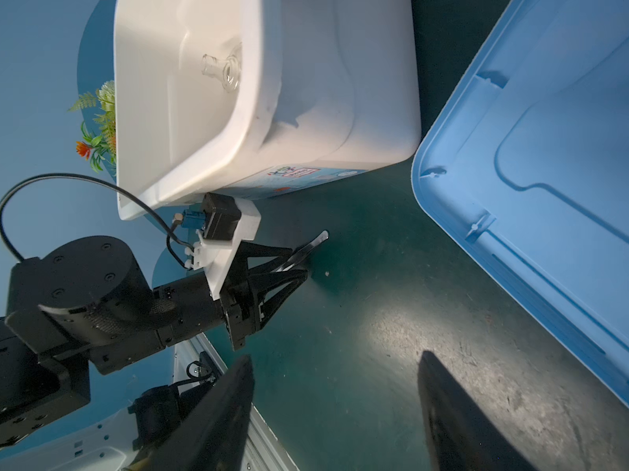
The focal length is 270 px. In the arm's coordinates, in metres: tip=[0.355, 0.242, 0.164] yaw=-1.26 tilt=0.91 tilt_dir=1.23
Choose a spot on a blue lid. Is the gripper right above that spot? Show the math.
Blue lid: pixel (559, 167)
Going straight down, the gripper lands at: (468, 291)
Offset right in the picture ~ 0.055 m
Offset up in the picture ~ 0.080 m
Picture right, in the arm's axes = (cos(yaw), sin(yaw)) = (cos(-1.26), sin(-1.26)) = (0.306, -0.952)
Picture up, in the arm's axes = (-sin(yaw), cos(yaw)) = (0.952, 0.306)
Move = offset right * picture right + offset up * picture up = 0.055 * (0.306, -0.952) + 0.080 * (0.952, 0.306) = (0.093, -0.028) m
New position = tip + move = (0.355, 0.242) + (0.093, -0.028) = (0.448, 0.214) m
Distance to move = sqrt(0.093**2 + (-0.028)**2) = 0.097 m
Lined up (within 0.02 m)? 0.097 >= 0.02, so no
